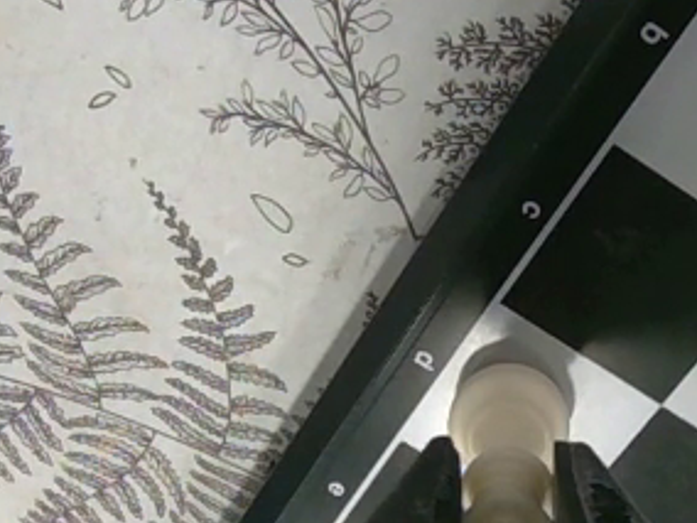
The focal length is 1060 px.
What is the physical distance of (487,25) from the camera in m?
0.168

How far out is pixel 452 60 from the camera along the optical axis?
172 millimetres

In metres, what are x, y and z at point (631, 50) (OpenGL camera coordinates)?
(0.040, 0.030, -0.148)

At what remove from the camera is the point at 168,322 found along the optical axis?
204mm

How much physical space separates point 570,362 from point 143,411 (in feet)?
0.290

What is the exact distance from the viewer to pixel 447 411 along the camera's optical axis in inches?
6.94

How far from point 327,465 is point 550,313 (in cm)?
5.0

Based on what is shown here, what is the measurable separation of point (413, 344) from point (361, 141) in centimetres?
3.5

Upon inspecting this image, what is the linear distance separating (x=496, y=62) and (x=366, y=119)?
0.024 metres

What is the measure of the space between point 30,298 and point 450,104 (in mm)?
89

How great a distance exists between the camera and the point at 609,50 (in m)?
0.148

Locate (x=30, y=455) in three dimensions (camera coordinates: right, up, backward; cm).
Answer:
(-6.3, -4.0, -22.4)

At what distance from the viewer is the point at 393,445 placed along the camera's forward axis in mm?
183

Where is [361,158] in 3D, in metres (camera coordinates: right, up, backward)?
(0.003, 0.017, -0.182)

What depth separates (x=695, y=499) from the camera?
17.2cm

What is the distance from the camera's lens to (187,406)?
0.210m

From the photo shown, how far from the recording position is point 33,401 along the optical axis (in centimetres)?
21.9

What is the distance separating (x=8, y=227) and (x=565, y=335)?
104mm
